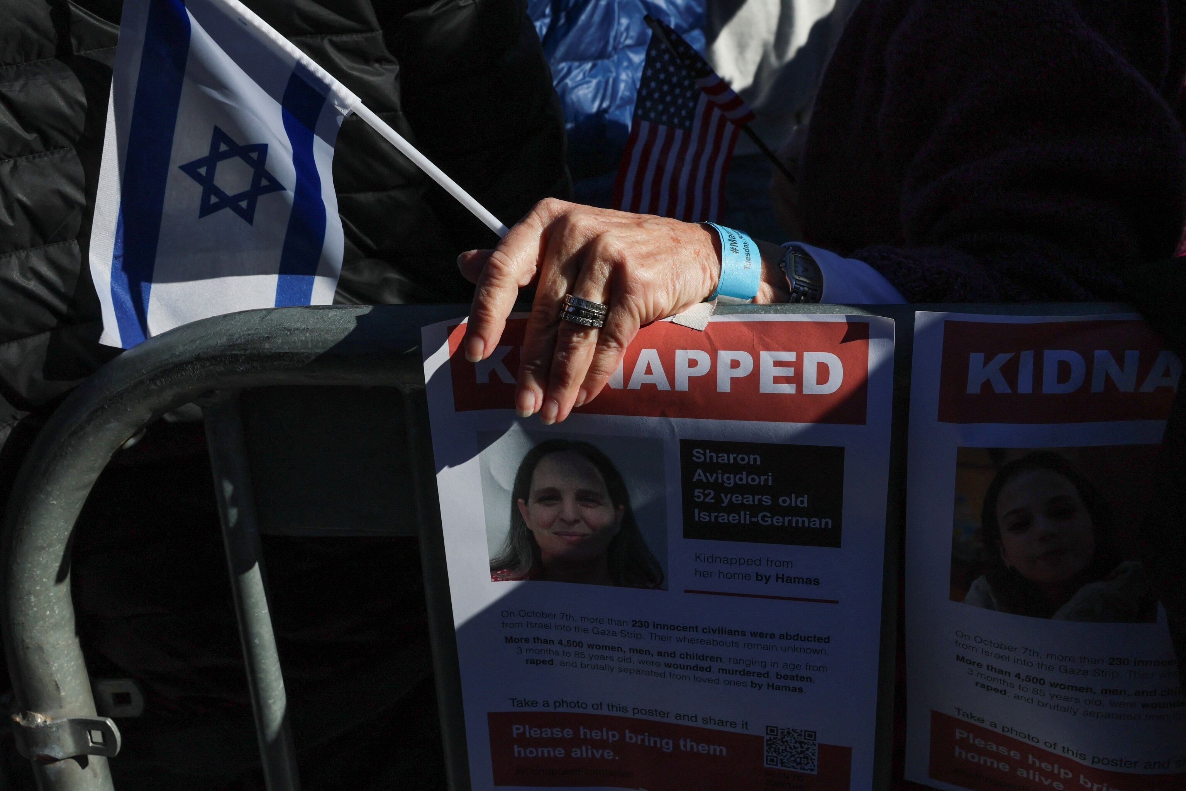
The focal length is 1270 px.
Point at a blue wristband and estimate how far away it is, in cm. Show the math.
Pixel: (737, 267)
Edges: (737, 230), (738, 301)
Size in the image = sqrt((738 - 737)^2 + (301 - 230)^2) = 71 px
Actual size ≈ 3.5 cm
Distance = focal length * actual size / size in the image = 1270 * 3.5 / 71 = 62.6 cm
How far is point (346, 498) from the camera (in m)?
0.621
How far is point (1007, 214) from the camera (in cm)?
72.5
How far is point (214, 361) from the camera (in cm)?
58.5
